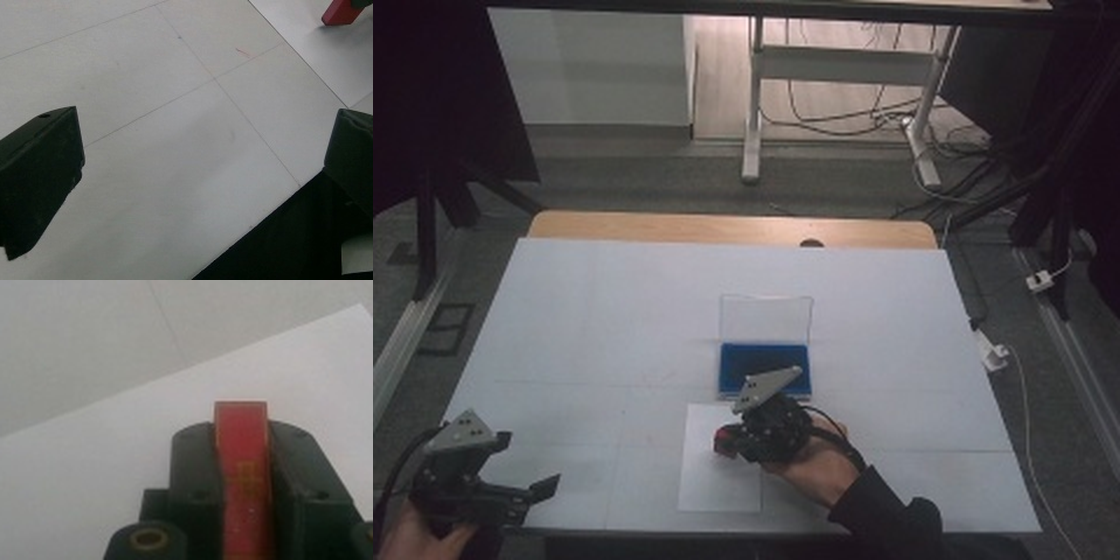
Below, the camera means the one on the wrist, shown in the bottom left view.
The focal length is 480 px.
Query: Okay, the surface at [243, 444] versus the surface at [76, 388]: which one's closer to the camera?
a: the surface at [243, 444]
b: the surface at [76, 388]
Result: a
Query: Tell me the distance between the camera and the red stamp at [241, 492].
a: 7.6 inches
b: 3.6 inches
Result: b
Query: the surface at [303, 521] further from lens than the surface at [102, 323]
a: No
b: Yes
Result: a
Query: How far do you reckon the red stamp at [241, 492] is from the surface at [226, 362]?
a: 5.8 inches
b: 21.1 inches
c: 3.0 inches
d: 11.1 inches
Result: c
